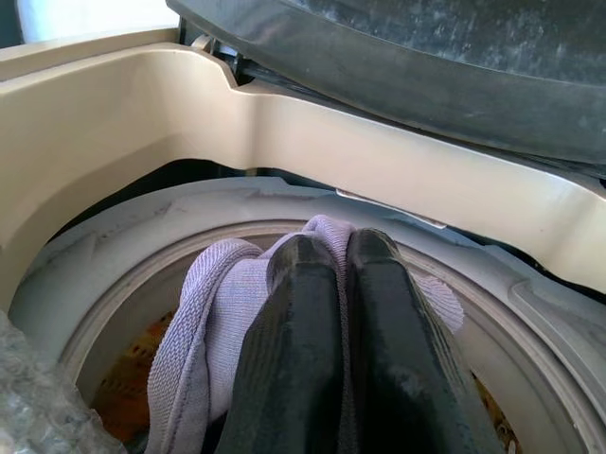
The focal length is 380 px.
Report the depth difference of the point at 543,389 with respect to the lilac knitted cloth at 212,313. by 226mm
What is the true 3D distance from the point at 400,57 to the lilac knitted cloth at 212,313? My estimate is 275mm.
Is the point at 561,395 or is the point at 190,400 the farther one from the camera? Looks like the point at 561,395.
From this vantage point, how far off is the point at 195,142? Estimated at 337mm.
